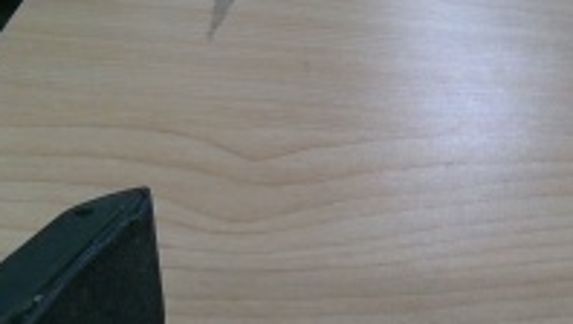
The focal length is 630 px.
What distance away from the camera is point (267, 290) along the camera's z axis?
0.492ft

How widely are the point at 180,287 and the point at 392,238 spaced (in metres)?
0.054

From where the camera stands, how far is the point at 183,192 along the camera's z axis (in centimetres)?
17.6

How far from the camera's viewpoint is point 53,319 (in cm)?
6.9

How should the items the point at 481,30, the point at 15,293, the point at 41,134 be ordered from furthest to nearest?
the point at 481,30 > the point at 41,134 > the point at 15,293

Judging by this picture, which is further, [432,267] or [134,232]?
[432,267]

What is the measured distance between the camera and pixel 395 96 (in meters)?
0.210

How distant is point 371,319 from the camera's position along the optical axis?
0.143m

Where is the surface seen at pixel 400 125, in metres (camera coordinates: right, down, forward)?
(0.037, -0.011, 0.198)

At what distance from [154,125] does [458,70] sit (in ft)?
0.349

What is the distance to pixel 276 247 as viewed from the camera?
0.160 meters

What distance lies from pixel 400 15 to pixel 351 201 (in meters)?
0.108

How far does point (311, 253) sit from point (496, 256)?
48 millimetres

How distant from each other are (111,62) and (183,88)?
0.095 feet

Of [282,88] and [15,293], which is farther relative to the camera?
[282,88]

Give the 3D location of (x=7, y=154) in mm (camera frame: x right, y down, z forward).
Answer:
(-77, -1, 187)

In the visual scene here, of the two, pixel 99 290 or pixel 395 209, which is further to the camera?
pixel 395 209

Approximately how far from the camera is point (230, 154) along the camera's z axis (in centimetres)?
18.8

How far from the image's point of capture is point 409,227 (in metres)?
0.165

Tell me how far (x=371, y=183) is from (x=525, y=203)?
44mm

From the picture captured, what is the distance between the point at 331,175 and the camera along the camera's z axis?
18.1 centimetres

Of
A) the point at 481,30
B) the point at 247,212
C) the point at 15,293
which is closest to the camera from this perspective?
the point at 15,293

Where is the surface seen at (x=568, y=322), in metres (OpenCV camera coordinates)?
(0.068, 0.039, 0.141)
